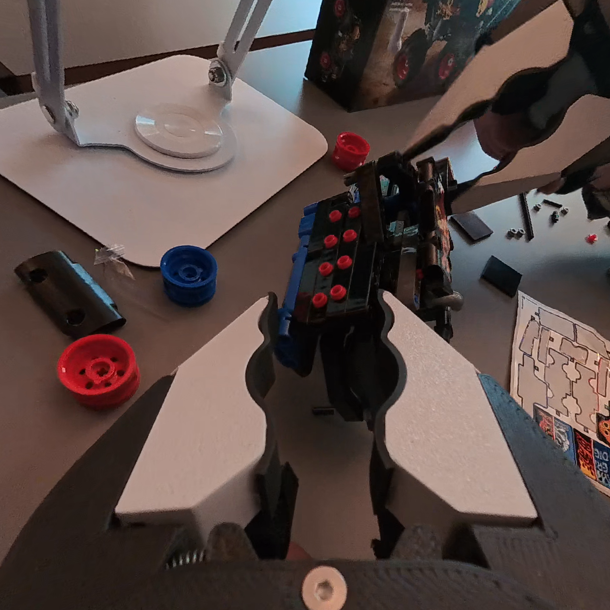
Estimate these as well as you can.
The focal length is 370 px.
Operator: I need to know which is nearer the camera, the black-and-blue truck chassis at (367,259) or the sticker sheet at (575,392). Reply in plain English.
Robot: Checking the black-and-blue truck chassis at (367,259) against the sticker sheet at (575,392), the one with less depth is the black-and-blue truck chassis.
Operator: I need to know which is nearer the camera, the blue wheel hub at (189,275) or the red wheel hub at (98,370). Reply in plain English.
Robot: Checking the blue wheel hub at (189,275) against the red wheel hub at (98,370), the one with less depth is the red wheel hub.
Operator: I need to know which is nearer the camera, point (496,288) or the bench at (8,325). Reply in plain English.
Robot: Checking point (496,288) against the bench at (8,325), the one with less depth is the bench at (8,325).
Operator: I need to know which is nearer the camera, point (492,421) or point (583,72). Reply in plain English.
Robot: Checking point (492,421) against point (583,72), the one with less depth is point (492,421).
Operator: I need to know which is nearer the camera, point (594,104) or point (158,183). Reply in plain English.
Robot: Checking point (594,104) against point (158,183), the one with less depth is point (594,104).
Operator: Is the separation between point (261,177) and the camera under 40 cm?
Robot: Yep
